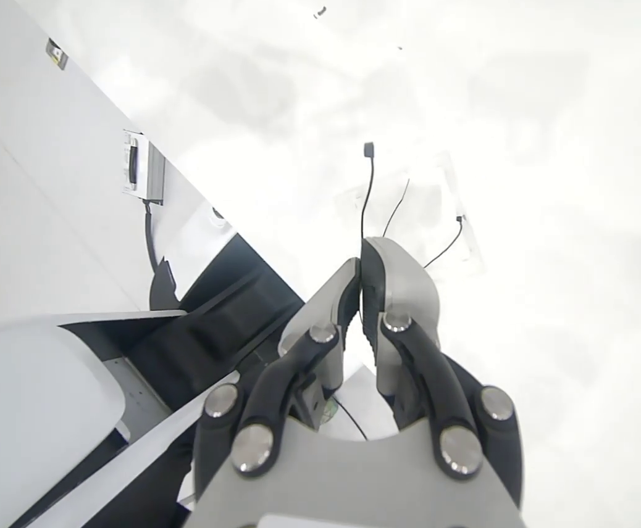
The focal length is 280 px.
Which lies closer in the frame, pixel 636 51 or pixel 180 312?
pixel 636 51

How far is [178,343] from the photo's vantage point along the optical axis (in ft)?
2.206

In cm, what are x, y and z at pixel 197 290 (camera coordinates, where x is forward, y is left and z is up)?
(77.0, 30.8, -6.7)

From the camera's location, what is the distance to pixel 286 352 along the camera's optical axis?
8.7cm

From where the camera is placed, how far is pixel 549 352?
211mm

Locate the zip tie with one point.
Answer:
(368,150)

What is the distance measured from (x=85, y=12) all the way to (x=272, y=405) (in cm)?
47.3

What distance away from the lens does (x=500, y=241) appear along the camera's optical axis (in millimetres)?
209

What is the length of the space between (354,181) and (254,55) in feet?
0.502

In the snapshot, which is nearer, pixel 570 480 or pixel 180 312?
pixel 570 480

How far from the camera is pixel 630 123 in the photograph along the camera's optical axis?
0.513ft

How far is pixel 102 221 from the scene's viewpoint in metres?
1.430

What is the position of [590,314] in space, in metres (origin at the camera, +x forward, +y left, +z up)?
(0.192, -0.217, -0.041)

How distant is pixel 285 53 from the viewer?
0.251m

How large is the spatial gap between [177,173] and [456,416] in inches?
52.50

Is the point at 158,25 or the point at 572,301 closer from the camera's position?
the point at 572,301

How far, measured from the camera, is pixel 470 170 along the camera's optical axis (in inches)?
8.14

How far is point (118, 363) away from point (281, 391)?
694 millimetres
